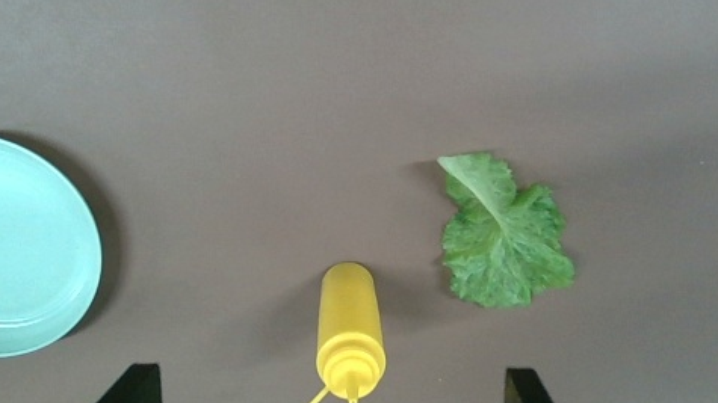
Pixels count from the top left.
> Robot gripper question: is the yellow squeeze bottle more than 100 mm from the fingertips in a straight line? Answer yes or no.
Yes.
> In this wrist-camera shot, is the yellow squeeze bottle to the right or the left of the ruffled green lettuce leaf?
left
> Direction in the image for moving the ruffled green lettuce leaf to the yellow squeeze bottle? Answer up or down.
down
